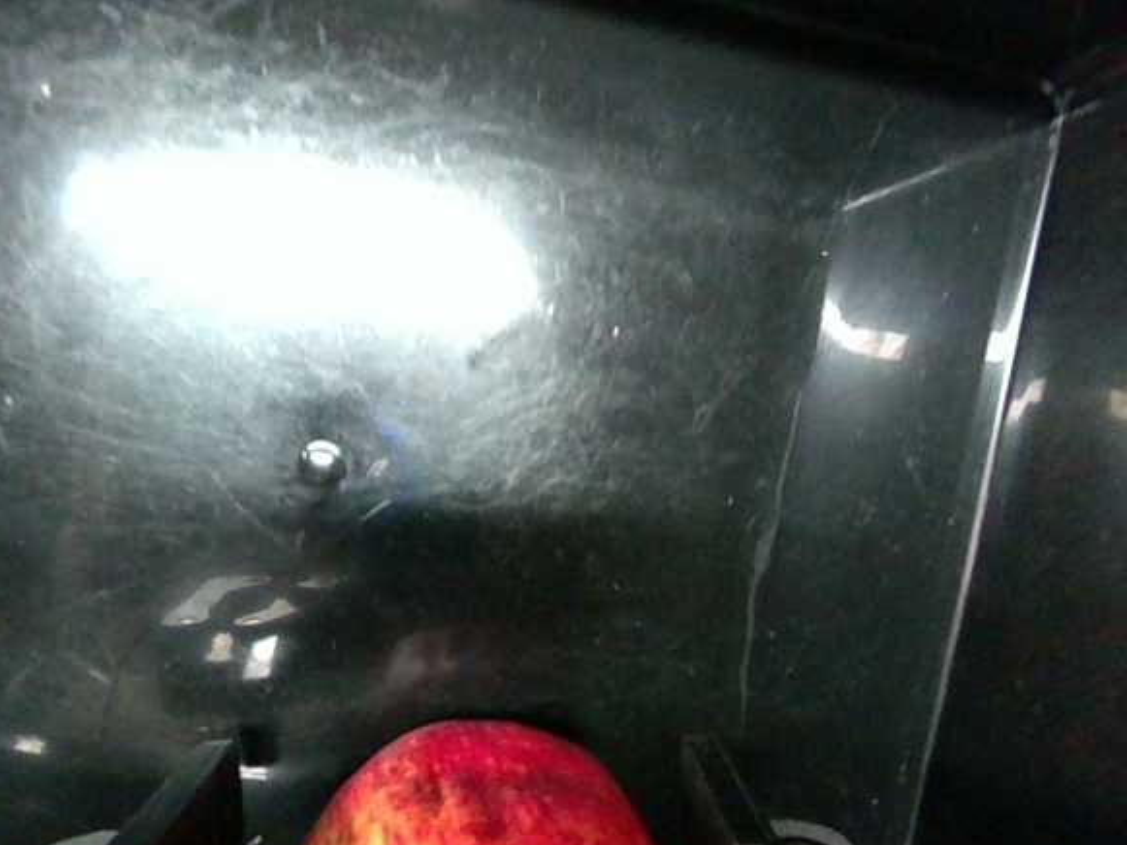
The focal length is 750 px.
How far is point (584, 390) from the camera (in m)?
0.158
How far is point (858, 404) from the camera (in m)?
0.166
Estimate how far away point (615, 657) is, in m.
0.164
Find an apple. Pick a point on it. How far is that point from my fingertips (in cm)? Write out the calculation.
Where the fingertips would meet: at (465, 755), depth: about 16.4 cm
Apple: at (474, 822), depth: about 12.1 cm
Ahead = object depth - fingertip depth = 12.1 - 16.4 = -4.3 cm
Right of the fingertips: about 0.4 cm
Down from the fingertips: about -0.5 cm
Straight-line distance = sqrt(ahead^2 + right^2 + down^2) = sqrt((-4.3)^2 + 0.4^2 + (-0.5)^2) = 4.3 cm
